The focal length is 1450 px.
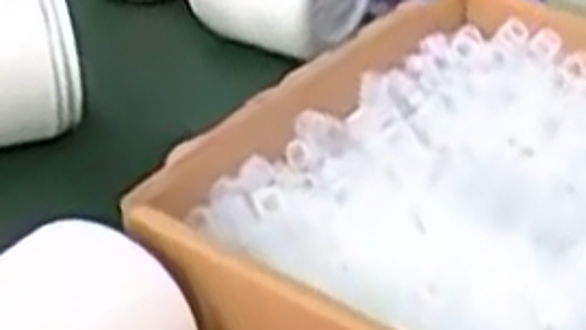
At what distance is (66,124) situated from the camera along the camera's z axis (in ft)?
1.60

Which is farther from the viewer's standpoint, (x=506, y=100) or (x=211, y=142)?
(x=506, y=100)

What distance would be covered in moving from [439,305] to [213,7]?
0.20 metres

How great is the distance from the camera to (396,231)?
386 mm

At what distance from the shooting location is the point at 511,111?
1.454ft

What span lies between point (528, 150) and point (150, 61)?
18.2cm

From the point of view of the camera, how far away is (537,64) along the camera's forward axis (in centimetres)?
45.3

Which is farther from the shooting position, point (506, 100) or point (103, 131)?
point (103, 131)

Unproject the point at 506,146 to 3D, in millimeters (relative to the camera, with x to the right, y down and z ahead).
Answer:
(65, -6, 437)

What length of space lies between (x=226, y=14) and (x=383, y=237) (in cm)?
17.2

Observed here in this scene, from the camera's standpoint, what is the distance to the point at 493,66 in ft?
1.51

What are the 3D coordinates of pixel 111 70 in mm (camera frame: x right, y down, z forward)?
(-70, -36, 561)

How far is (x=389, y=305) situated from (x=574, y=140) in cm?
10.0

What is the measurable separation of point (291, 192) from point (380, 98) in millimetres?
51

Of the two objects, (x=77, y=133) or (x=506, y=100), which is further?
(x=77, y=133)

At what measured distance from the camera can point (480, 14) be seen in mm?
477

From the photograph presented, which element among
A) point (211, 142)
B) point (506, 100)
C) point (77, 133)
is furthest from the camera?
point (77, 133)

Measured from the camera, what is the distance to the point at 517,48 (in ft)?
1.52

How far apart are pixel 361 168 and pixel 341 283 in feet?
0.16

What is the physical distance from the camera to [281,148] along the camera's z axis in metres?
0.42

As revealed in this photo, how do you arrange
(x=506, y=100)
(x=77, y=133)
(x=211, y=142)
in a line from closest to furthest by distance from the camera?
(x=211, y=142) < (x=506, y=100) < (x=77, y=133)

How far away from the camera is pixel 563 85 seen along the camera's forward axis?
44.6 centimetres

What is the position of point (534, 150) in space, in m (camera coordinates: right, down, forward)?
(0.073, -0.004, 0.436)
